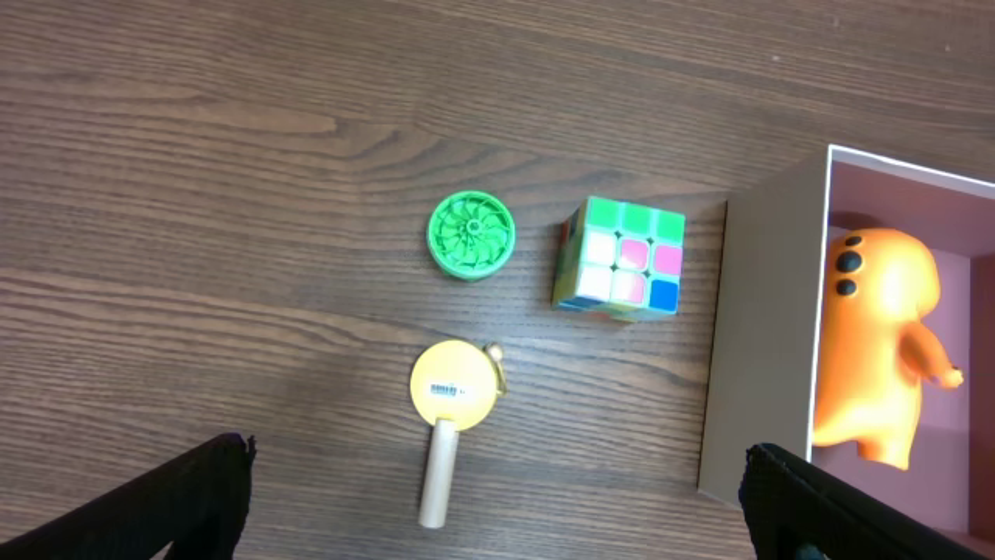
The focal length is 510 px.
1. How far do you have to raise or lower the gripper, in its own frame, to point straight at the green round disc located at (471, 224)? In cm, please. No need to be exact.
3 cm down
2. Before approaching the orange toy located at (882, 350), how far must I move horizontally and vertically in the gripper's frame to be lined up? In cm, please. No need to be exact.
21 cm right, 8 cm down
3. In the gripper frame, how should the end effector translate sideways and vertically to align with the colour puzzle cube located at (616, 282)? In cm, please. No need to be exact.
6 cm right, 4 cm down
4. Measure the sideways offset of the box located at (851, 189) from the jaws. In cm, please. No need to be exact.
20 cm right
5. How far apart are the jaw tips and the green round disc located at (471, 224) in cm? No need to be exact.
Roughly 21 cm
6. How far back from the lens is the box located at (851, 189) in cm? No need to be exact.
Roughly 29 cm
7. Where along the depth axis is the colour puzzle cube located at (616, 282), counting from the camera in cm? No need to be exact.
Roughly 27 cm
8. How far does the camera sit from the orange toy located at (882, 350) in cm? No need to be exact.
Roughly 27 cm
